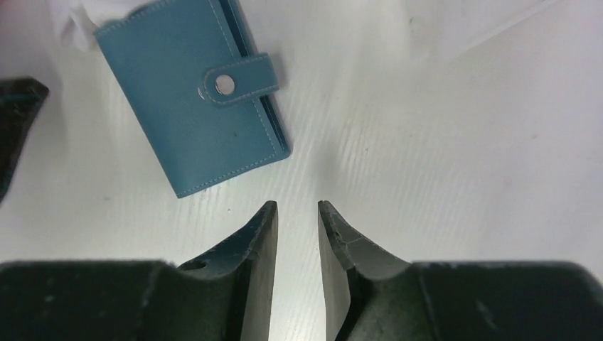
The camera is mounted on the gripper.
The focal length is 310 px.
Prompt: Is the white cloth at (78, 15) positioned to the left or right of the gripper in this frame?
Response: left

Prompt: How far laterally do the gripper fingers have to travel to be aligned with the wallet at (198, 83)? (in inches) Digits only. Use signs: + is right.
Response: -2.2

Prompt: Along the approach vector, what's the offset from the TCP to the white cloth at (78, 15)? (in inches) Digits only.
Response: 3.4

